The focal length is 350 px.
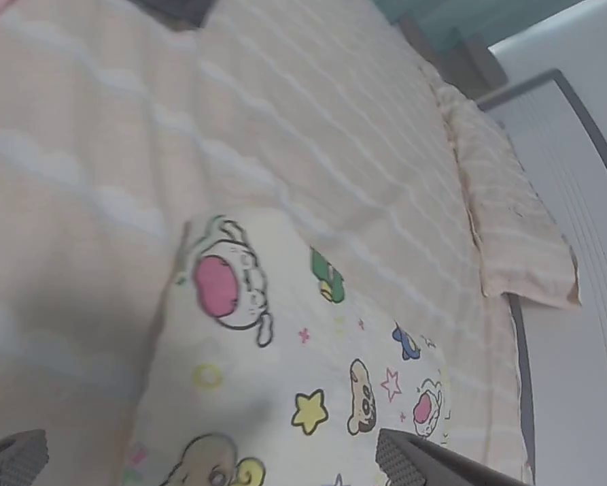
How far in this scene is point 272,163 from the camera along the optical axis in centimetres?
26.7

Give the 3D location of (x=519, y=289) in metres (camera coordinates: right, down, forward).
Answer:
(0.533, 0.104, 0.826)

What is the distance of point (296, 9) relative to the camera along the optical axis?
44.5 cm

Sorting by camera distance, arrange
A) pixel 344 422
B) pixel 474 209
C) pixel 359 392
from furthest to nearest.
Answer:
pixel 474 209 → pixel 359 392 → pixel 344 422

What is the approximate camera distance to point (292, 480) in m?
0.136

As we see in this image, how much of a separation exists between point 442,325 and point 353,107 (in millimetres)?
302

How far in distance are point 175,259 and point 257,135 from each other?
0.133m

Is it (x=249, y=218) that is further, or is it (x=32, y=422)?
(x=249, y=218)

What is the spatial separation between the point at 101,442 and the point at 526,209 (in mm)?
1066

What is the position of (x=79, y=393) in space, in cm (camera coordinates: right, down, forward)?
(-8.7, 6.1, 11.4)

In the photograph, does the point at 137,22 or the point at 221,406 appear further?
the point at 137,22

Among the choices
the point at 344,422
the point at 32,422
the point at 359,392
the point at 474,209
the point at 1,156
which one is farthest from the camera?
the point at 474,209

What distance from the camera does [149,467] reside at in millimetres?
107

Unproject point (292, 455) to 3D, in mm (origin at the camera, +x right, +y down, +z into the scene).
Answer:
(-1, 92, 141)

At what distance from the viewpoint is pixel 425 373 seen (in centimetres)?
28.3

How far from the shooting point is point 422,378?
277 millimetres

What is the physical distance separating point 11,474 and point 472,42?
187.6 centimetres

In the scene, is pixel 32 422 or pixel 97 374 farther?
pixel 97 374

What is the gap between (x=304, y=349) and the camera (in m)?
0.168

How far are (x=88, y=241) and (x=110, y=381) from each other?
0.208 ft

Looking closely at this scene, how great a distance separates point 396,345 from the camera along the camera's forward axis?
0.858 ft

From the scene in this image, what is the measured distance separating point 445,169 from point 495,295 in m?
0.319

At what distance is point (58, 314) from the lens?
11.8cm
